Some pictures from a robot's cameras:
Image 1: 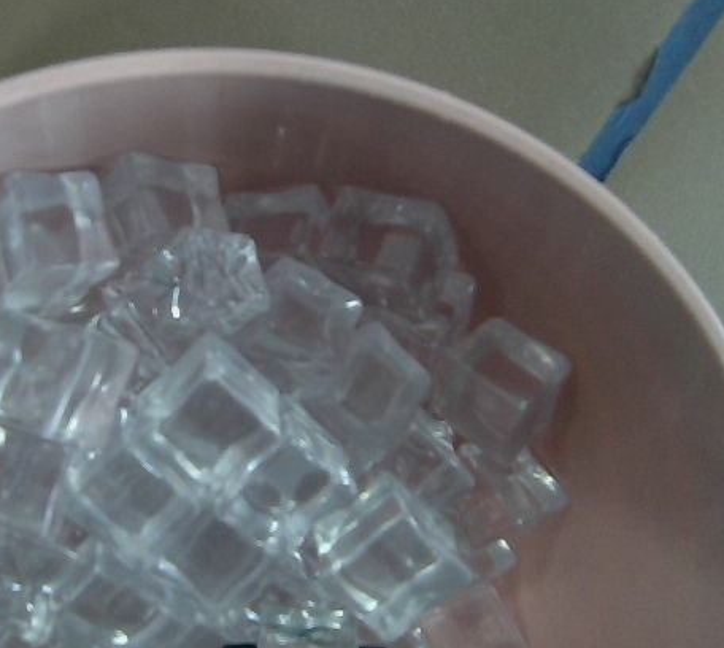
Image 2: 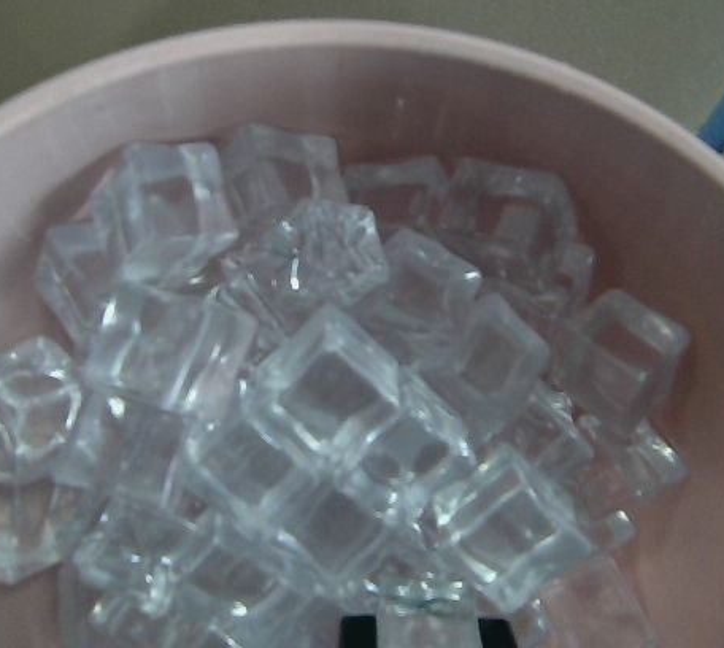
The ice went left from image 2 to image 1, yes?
yes
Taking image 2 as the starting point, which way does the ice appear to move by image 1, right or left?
left
